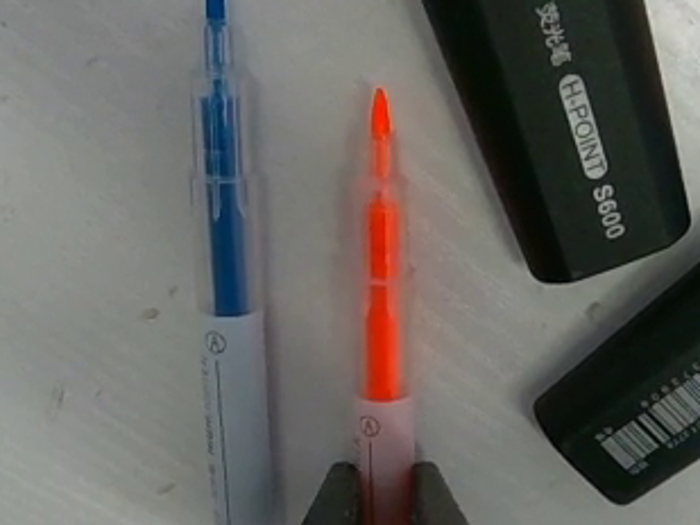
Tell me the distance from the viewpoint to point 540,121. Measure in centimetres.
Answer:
Roughly 11.5 centimetres.
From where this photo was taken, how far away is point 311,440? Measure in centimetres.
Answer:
Estimated at 14.6 centimetres.
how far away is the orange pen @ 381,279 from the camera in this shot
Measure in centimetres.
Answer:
I'd say 13.5 centimetres.
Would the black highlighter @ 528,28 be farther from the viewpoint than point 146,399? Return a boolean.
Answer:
False
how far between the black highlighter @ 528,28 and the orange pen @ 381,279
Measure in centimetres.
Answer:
Somewhere around 4.3 centimetres.
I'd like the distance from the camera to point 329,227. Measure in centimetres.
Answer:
I'd estimate 13.4 centimetres.
